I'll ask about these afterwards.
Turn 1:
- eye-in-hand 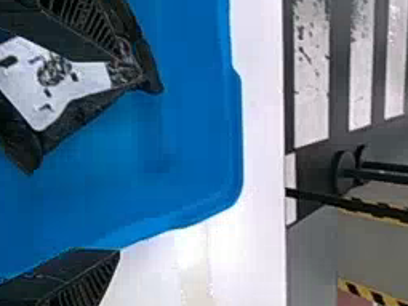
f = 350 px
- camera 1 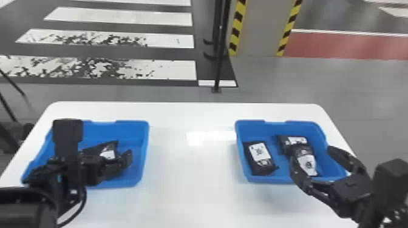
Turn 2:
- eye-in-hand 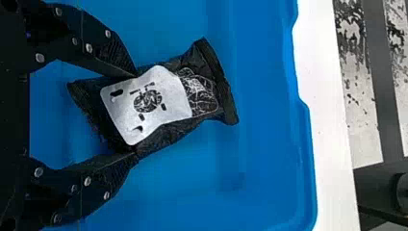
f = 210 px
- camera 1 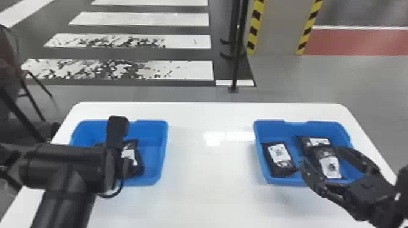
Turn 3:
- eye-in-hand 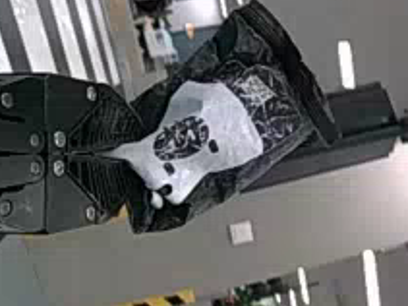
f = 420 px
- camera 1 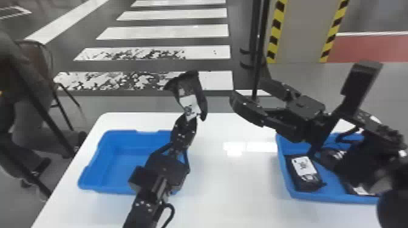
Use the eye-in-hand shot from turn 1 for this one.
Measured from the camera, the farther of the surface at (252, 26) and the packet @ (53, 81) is the surface at (252, 26).
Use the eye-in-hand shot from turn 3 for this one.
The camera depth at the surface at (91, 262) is 249 cm.
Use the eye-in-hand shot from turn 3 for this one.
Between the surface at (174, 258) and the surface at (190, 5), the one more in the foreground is the surface at (174, 258).
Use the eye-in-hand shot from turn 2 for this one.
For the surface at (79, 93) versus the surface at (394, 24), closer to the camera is the surface at (79, 93).
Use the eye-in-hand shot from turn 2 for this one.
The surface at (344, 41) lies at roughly 159 cm from the camera.
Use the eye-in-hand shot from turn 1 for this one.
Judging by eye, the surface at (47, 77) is 24 cm from the camera.
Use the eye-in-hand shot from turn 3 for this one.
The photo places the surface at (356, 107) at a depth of 168 cm.
